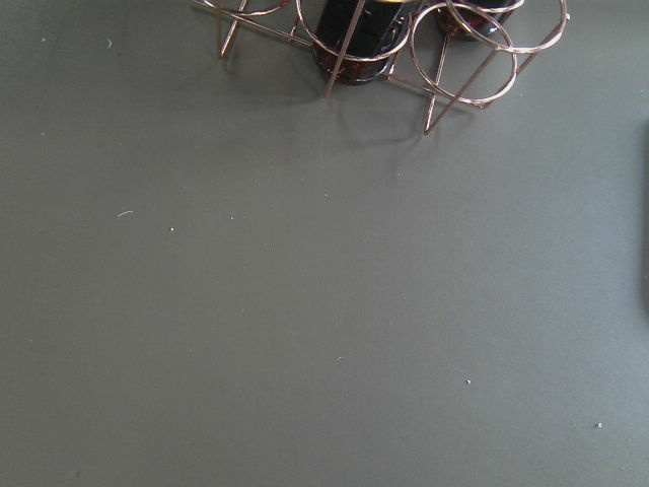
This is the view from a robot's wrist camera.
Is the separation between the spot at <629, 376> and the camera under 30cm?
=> No.
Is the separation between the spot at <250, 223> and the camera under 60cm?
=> Yes.
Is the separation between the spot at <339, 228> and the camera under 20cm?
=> No.
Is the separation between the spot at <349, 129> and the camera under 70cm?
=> Yes.
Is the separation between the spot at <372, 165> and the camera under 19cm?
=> No.
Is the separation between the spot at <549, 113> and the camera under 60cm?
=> Yes.
